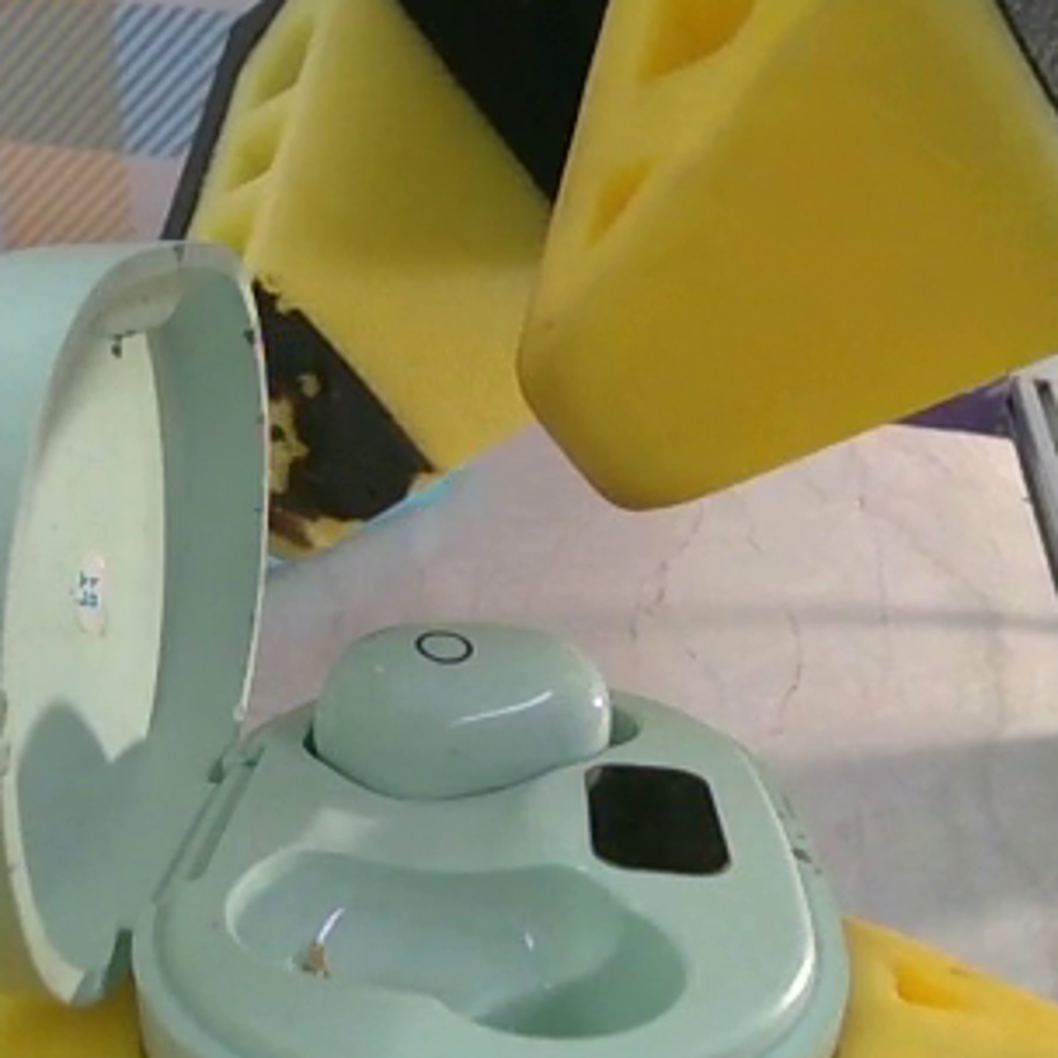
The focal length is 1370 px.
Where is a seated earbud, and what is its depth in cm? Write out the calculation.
Position in the image: (429, 708)
Edge pixels: (318, 713), (610, 713)
Apparent span = 610 − 318 = 292 px
Actual span ≈ 2.1 cm
Distance from the camera = focal length × actual span ÷ apparent span = 1370 × 2.1 ÷ 292 = 9.9 cm
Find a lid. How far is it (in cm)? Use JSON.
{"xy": [53, 551], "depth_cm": 8.6}
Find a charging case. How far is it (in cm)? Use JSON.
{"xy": [492, 1052], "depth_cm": 6.8}
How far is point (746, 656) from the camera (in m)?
0.56
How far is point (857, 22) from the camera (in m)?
0.08
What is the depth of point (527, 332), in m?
0.09
